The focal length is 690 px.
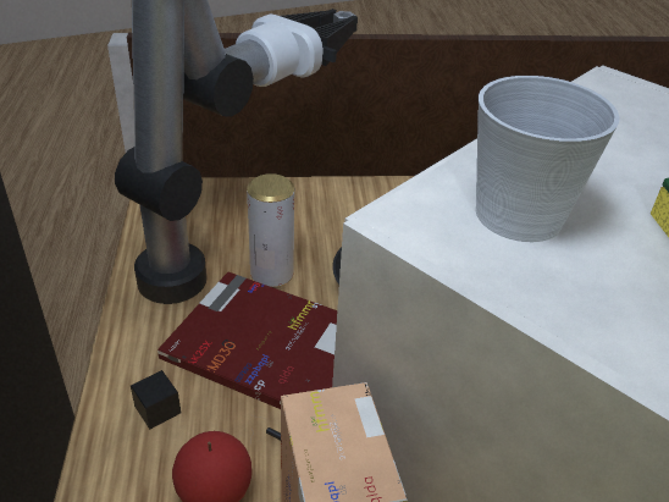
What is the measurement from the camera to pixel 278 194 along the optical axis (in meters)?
0.753

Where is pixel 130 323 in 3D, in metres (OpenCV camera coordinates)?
(-0.231, 0.081, 0.778)

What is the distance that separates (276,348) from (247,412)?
78 millimetres

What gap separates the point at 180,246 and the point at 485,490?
43.4cm

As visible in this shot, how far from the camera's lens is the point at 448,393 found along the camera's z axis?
479mm

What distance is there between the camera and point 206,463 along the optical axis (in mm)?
575

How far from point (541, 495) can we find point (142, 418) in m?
0.394

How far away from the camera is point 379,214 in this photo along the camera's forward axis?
48.7 cm

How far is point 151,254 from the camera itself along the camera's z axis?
77.9 cm

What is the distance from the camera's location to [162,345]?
0.737 m

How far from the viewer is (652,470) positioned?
382 millimetres

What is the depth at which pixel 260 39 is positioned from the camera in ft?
2.526

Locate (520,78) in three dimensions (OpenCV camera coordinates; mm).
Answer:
(127, -117, 469)

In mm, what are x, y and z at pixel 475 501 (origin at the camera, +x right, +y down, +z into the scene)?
(104, 185, 514)

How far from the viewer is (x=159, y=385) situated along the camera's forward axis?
26.38 inches
